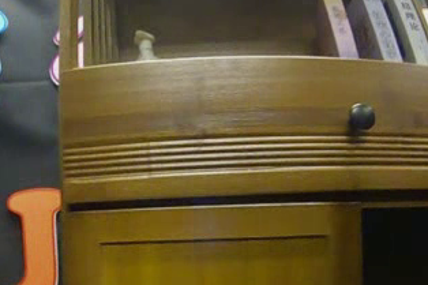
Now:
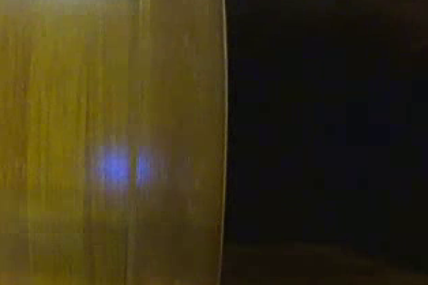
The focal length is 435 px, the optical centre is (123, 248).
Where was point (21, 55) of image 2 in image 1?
[301, 283]
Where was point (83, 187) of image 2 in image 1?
out of view
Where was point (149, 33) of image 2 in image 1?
[345, 272]
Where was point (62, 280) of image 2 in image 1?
out of view
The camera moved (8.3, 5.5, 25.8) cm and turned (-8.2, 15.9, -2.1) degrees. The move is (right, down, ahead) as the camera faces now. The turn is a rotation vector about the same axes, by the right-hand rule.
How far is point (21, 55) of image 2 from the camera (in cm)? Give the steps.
Match in image 1: (301, 283)
Lens distortion: too large to triangulate
Depth by eye ≈ 12.5 cm
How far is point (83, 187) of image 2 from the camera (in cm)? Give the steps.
Match in image 1: out of view, so can't triangulate
Depth by eye ≈ 13.7 cm
